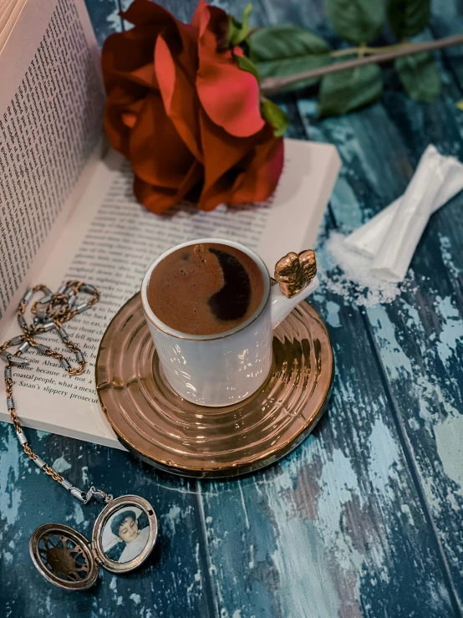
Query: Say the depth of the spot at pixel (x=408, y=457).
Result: Maybe 45.7 cm.
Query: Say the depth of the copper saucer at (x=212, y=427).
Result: Maybe 45.0 cm.
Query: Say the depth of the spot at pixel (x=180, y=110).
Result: Maybe 50.5 cm.
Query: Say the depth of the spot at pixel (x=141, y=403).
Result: Maybe 45.9 cm.
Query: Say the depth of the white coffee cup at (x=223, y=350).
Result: Maybe 41.2 cm.
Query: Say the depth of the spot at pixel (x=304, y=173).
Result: Maybe 57.7 cm.
